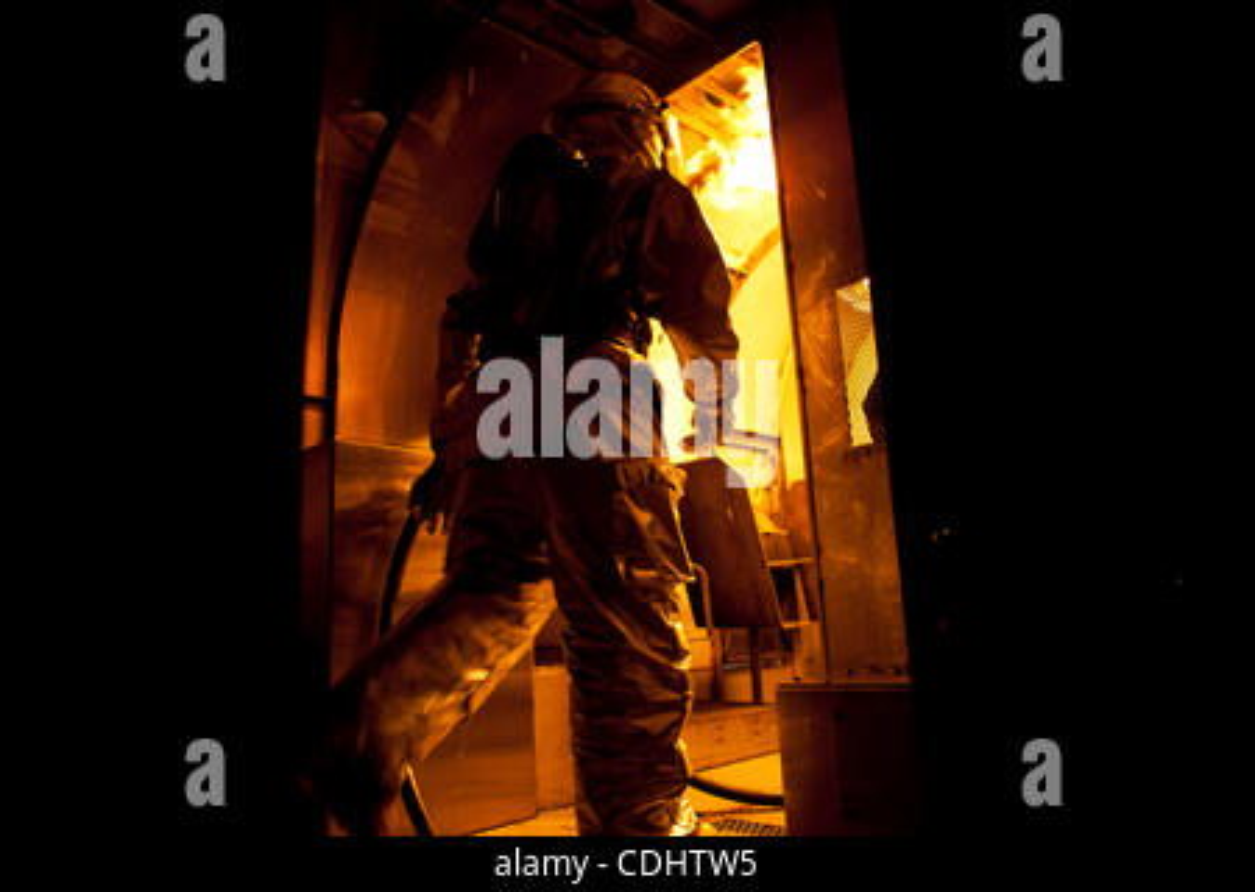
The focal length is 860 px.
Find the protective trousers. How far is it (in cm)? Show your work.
Location: (503, 623)
Edges: (366, 820), (676, 469)
Apparent span = sqrt((676 - 366)^2 + (820 - 469)^2) = 468 px
True span ≈ 106.1 cm
Depth = focal length * true span / apparent span = 860 * 106.1 / 468 = 195.0 cm
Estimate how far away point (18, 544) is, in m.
1.290
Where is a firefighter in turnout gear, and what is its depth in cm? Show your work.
Location: (561, 508)
Edges: (377, 832), (623, 73)
Apparent span = sqrt((623 - 377)^2 + (832 - 73)^2) = 798 px
True span ≈ 188.3 cm
Depth = focal length * true span / apparent span = 860 * 188.3 / 798 = 202.9 cm
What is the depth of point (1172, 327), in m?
1.251
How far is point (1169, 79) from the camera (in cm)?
128.0
